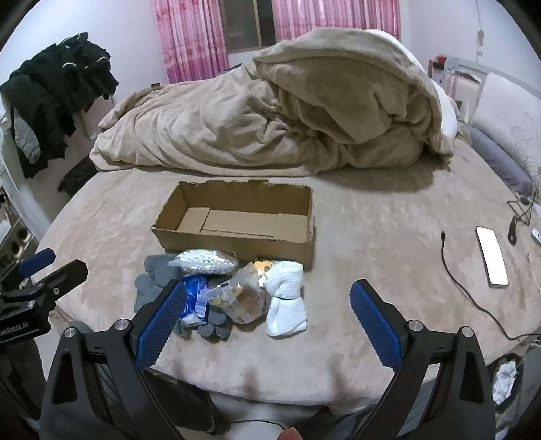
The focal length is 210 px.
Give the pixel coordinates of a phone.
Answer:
(491, 256)

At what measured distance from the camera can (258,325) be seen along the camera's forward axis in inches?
10.26

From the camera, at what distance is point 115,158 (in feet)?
1.99

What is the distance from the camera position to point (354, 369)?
203mm

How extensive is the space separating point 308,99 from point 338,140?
0.12 meters

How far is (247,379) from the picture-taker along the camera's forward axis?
215mm

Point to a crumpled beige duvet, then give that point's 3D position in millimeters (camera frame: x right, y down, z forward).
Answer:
[278,119], at (19, -240, 468)

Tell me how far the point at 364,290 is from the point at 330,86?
358mm

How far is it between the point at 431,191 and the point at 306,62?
1.424ft

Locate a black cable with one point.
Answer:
(478, 306)

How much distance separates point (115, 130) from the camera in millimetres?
586

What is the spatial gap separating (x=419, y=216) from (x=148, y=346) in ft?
1.60

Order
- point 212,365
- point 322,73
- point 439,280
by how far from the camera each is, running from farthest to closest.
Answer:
point 322,73, point 439,280, point 212,365

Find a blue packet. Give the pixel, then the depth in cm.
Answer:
(193, 294), 25.9 cm

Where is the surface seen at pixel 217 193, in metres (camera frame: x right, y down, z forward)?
(-0.100, -0.050, 0.391)

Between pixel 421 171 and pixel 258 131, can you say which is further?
pixel 421 171

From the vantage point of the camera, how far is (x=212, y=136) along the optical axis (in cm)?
46.8

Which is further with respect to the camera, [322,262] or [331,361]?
[322,262]

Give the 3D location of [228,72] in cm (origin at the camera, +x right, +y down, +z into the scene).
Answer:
(-15.4, -54.8, 63.6)

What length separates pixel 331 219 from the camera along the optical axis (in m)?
0.39

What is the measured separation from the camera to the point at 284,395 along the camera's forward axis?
19.7 centimetres
